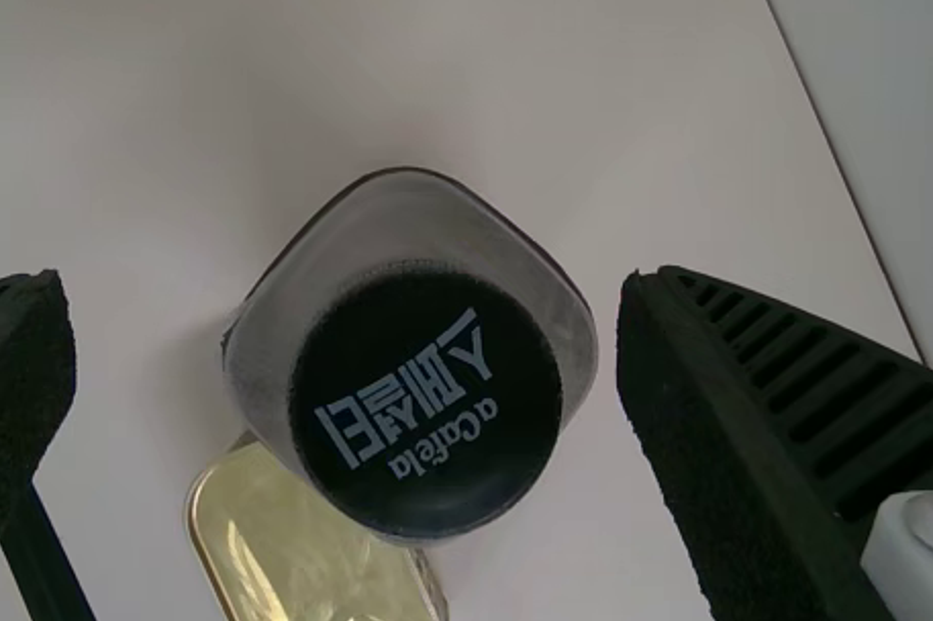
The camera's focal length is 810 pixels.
(1) Is the black cap at pixel (427,383) narrower than a width of 0.09 meters?
Solution: Yes
(2) If the black cap at pixel (427,383) stays put, does the rectangular gold-topped metal tin at pixel (335,609) need a nudge closer to the camera or farther from the camera to meet it?
Solution: Closer
(3) Which way in the image, up or down, should the robot move the rectangular gold-topped metal tin at pixel (335,609) to put it at the black cap at pixel (427,383)?
Solution: Up
